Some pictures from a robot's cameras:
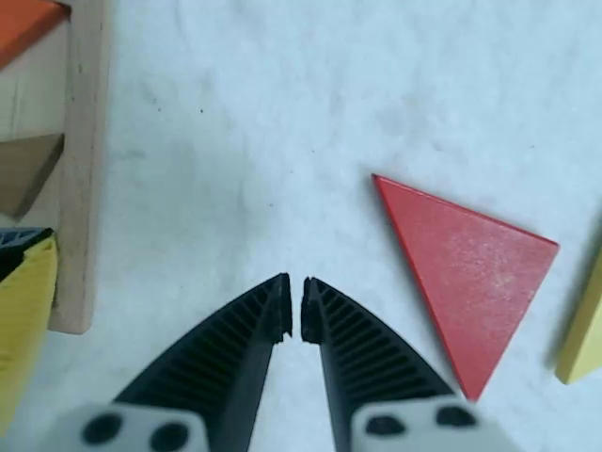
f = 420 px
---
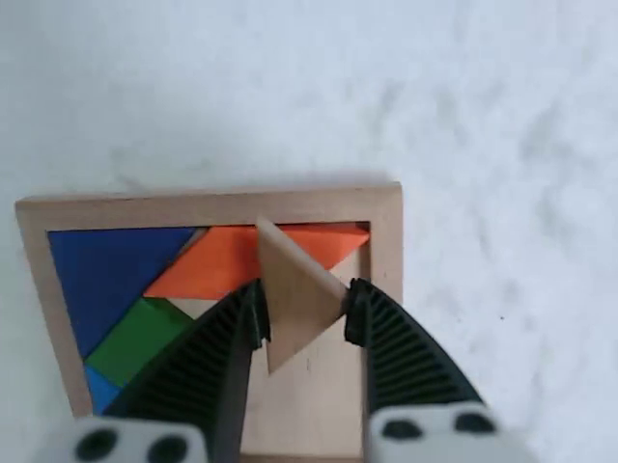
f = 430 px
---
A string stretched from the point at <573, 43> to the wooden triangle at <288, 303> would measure 102mm.
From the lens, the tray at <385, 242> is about 130mm away.
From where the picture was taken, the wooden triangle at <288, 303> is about 123mm away.
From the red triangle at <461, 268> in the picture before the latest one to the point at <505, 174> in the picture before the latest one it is 35mm.
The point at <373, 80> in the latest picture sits 120mm from the camera.
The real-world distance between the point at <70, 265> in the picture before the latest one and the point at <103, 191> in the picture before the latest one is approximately 28mm.
